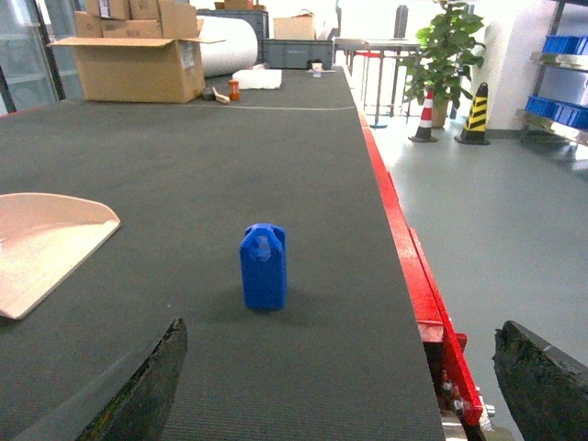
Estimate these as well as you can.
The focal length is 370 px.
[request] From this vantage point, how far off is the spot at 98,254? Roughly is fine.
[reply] Approximately 53 centimeters.
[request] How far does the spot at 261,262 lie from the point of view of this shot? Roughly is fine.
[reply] It's about 39 centimeters away.
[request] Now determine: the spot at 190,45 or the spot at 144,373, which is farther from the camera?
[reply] It's the spot at 190,45.
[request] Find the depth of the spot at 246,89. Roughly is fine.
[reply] It's roughly 194 centimeters from the lens.
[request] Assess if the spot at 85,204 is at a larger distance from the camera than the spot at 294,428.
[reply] Yep.
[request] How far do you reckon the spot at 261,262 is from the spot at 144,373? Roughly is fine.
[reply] I'd say 31 centimeters.
